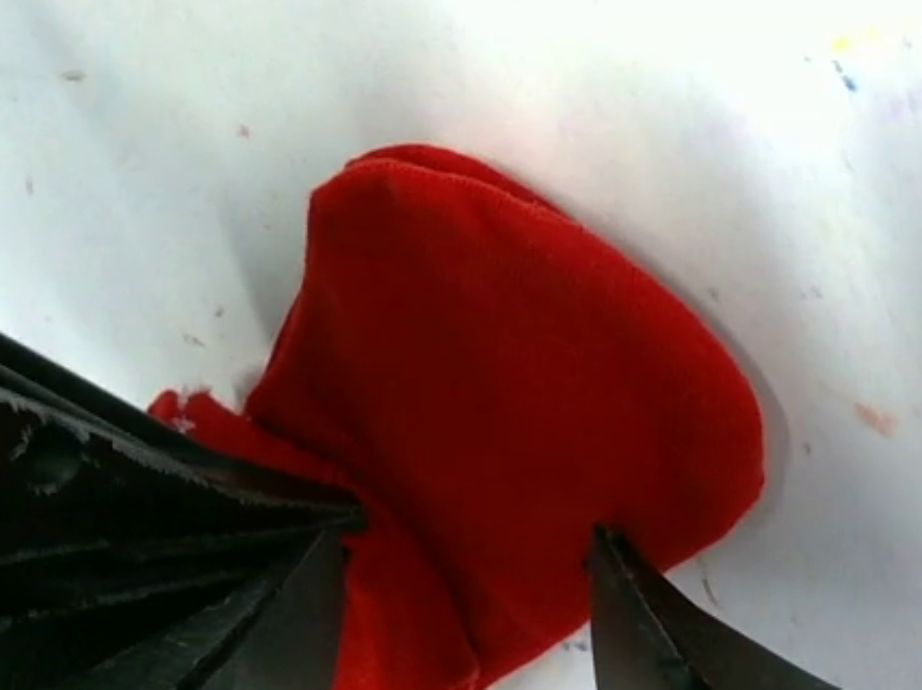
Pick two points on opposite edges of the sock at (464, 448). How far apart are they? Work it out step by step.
Real size ~ 8.1 cm
Opposite edges: (309, 220), (581, 621)
Apparent size = sqrt((581 - 309)**2 + (621 - 220)**2) = 485 px
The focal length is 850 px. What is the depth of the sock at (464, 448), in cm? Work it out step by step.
Distance from the camera = focal length * real size / apparent size = 850 * 8.1 / 485 = 14.2 cm
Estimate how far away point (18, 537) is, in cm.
8.8
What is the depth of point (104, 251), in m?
0.199
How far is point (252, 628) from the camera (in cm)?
10.0
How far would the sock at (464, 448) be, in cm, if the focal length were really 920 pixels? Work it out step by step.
Distance from the camera = focal length * real size / apparent size = 920 * 8.1 / 485 = 15.4 cm
